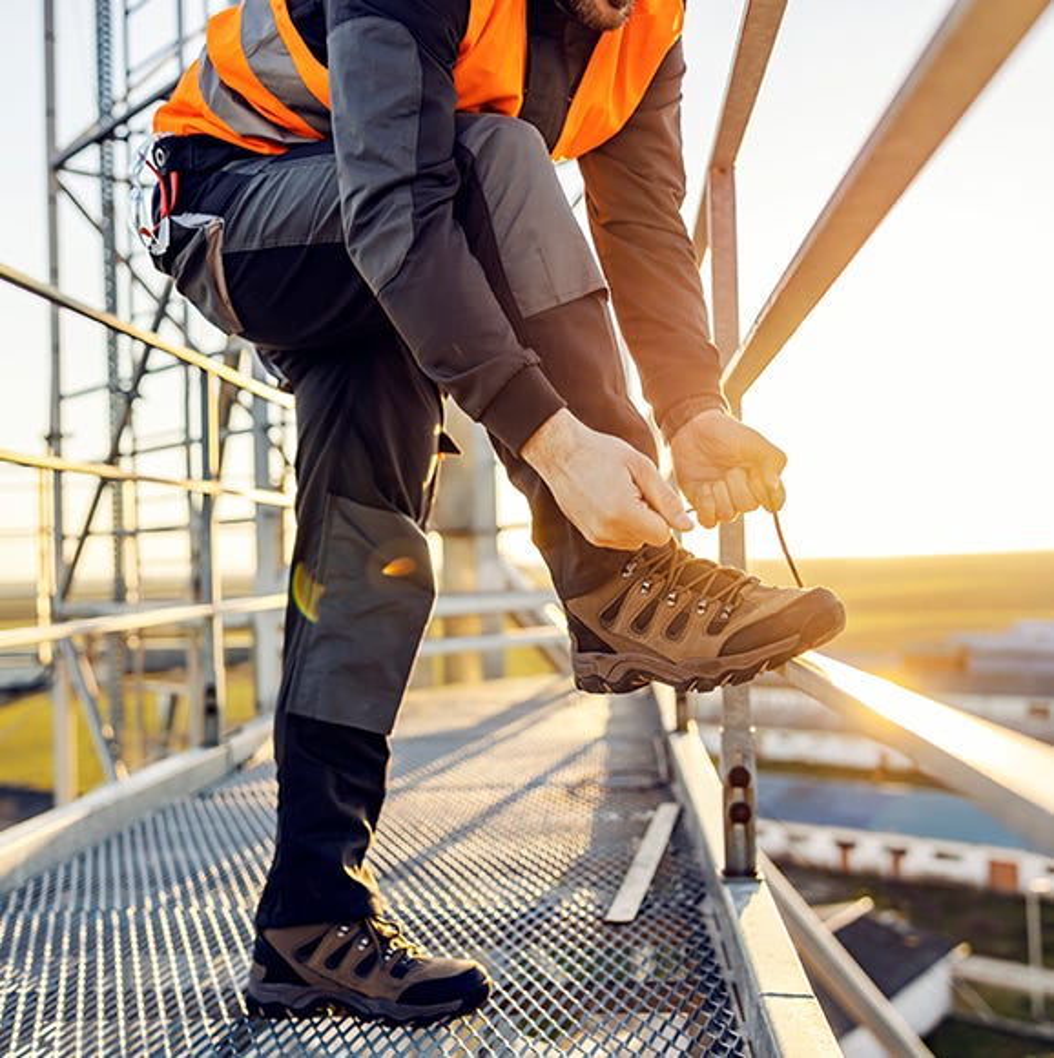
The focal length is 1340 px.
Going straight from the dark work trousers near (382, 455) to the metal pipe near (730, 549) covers 0.5 m.
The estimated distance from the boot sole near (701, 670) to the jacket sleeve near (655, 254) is 0.6 m.
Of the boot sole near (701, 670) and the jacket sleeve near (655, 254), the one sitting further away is the jacket sleeve.
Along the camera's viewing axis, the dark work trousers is 1.5 m out.
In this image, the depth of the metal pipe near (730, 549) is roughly 1.7 m.
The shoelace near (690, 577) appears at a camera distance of 1.4 m.
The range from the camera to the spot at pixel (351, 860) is 1.5 m.
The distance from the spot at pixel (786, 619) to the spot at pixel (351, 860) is 0.5 m.
